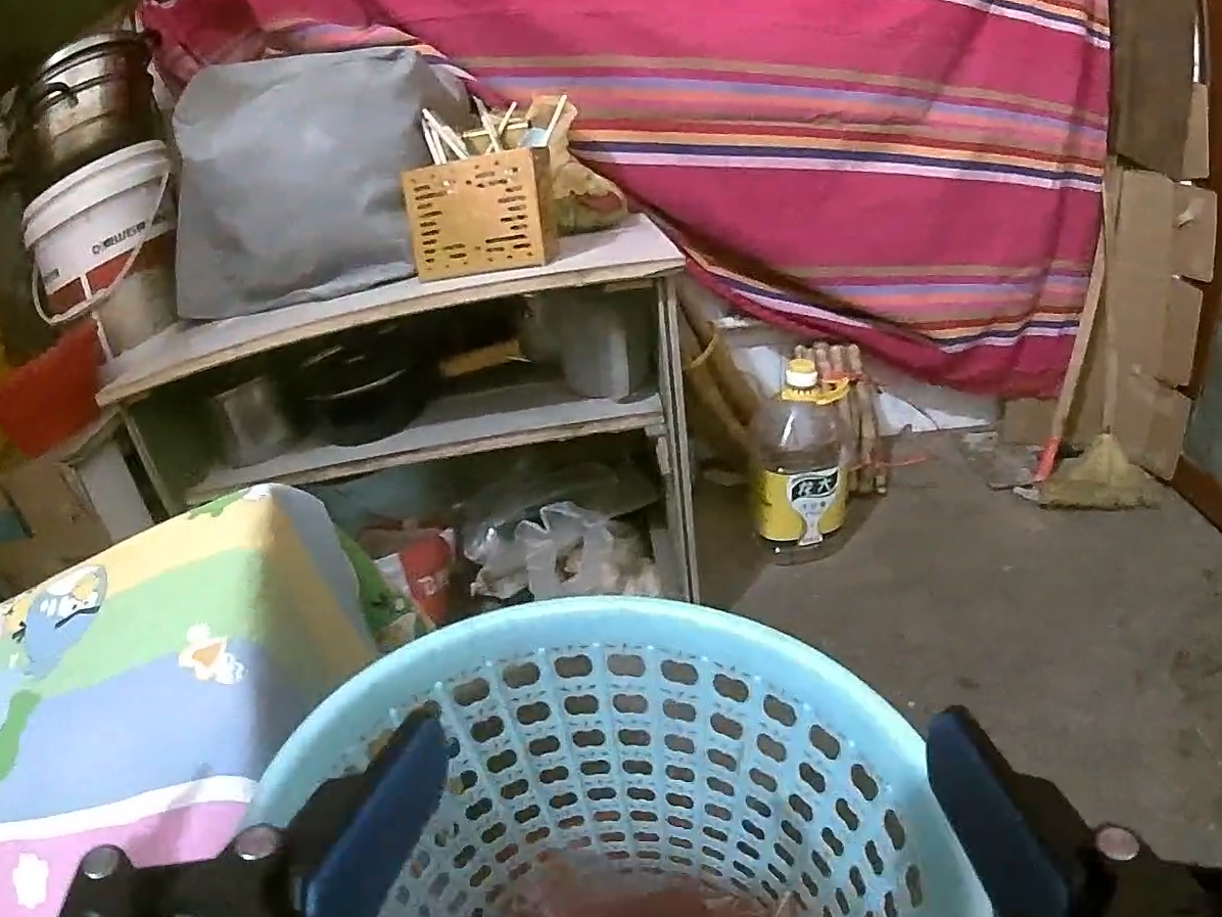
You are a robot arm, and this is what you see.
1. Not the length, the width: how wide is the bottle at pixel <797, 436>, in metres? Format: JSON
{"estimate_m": 0.149}
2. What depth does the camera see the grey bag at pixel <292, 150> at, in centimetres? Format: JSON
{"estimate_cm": 53.0}
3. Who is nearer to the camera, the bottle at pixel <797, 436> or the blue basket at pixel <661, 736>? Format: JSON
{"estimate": "blue basket"}
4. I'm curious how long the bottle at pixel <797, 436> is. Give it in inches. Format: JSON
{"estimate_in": 13.2}
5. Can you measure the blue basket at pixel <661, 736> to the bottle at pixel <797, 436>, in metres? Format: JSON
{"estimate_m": 0.746}
